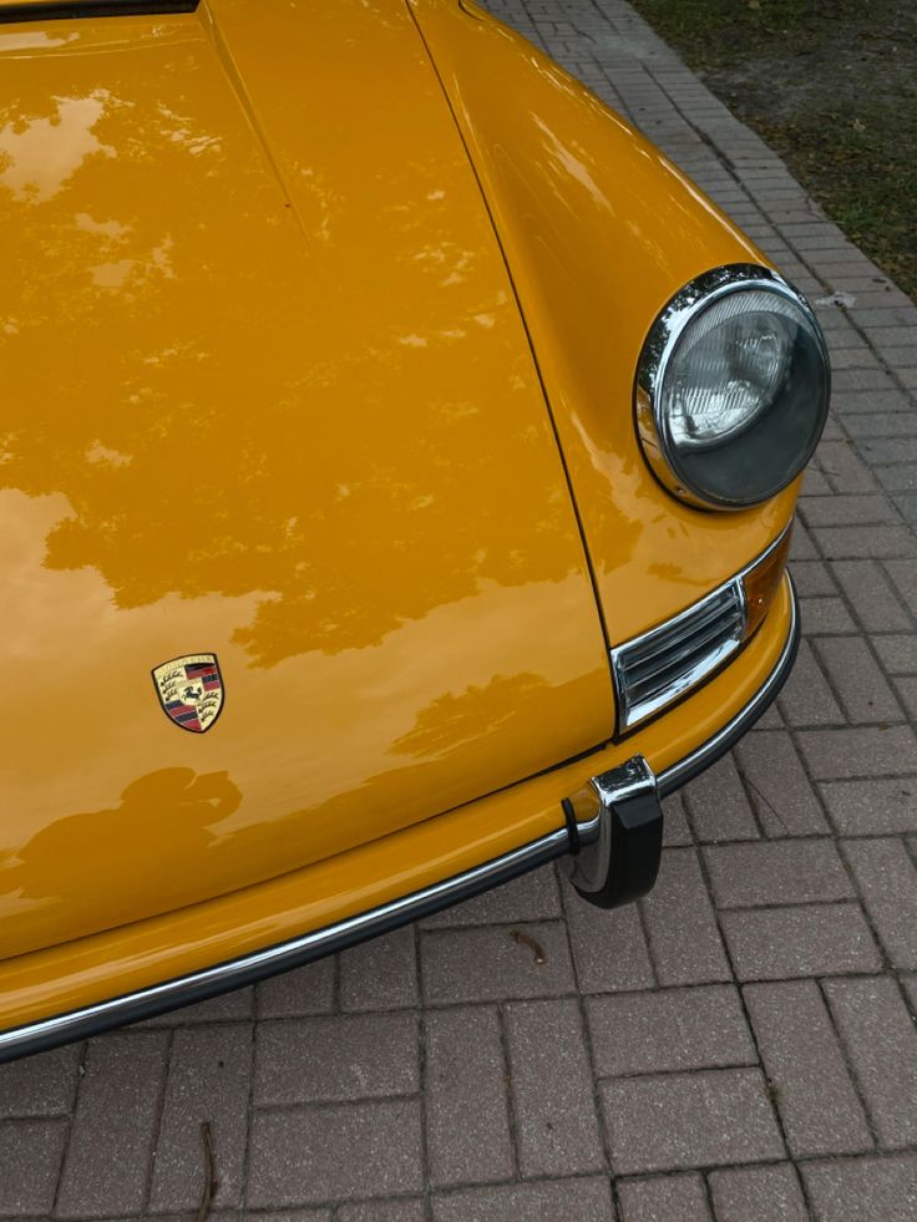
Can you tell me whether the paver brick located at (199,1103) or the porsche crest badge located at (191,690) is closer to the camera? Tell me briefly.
The porsche crest badge is closer to the camera.
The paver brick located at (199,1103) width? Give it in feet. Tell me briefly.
Probably around 0.3 feet.
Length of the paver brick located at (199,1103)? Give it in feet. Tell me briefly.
Around 0.6 feet long.
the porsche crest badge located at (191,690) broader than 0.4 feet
No
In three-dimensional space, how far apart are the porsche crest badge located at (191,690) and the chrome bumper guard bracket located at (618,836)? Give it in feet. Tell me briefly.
~1.3 feet
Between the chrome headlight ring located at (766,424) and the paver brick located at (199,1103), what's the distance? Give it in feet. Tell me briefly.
Around 2.8 feet.
